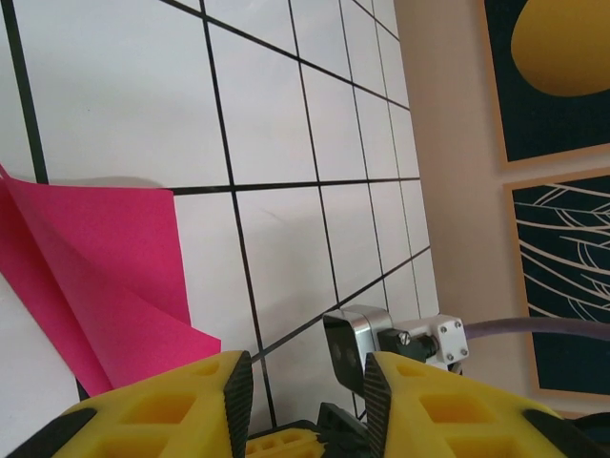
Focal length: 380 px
Q: how far away is the point at (116, 215) from the camera in this shot
A: About 159 millimeters from the camera.
Q: Of the point at (590, 180) and the point at (193, 271), which lies nearer to the camera?
A: It's the point at (193, 271).
Q: How far into the scene is the point at (558, 22), counting from the camera?
A: That's 498 millimeters.
Q: I'm checking: the point at (355, 78) further than 900 millimeters from the camera?
A: No
Q: depth of the point at (216, 27)
A: About 225 millimeters from the camera.
